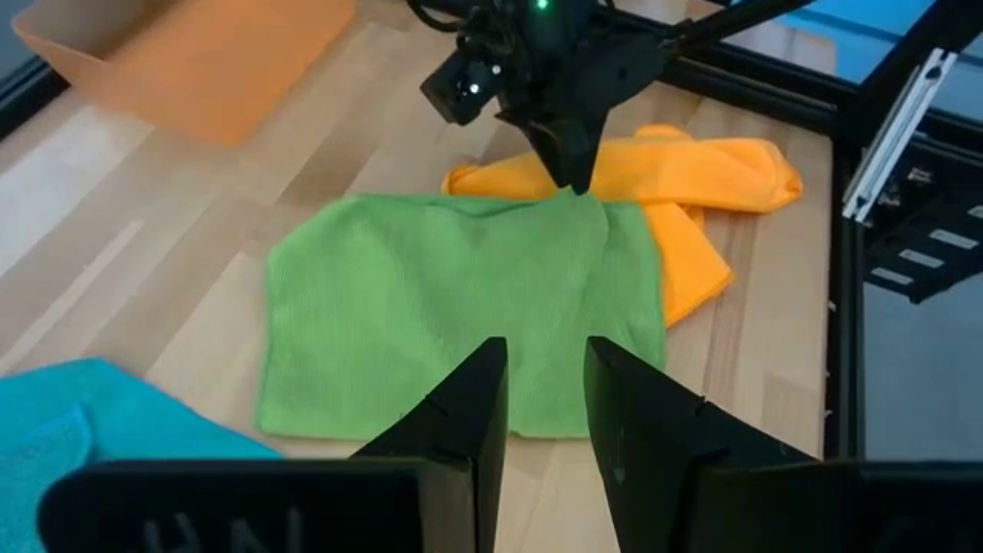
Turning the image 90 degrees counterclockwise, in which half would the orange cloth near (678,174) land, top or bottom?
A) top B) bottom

A

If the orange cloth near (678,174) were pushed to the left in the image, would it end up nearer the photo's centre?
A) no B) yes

B

